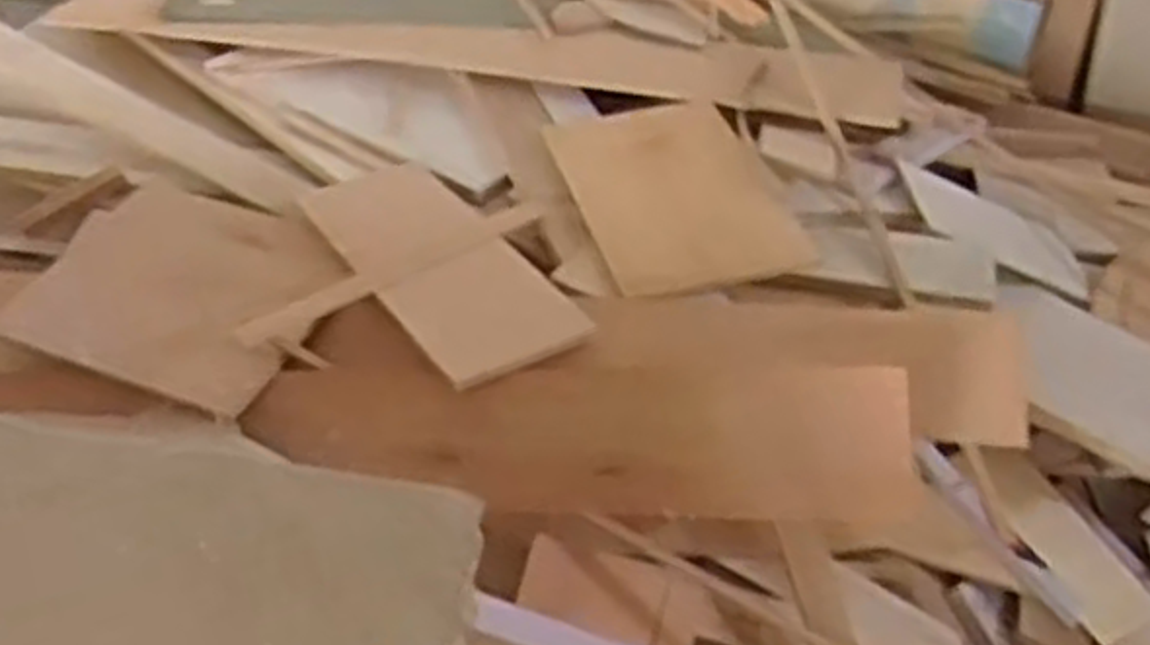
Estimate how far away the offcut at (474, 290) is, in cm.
132.7
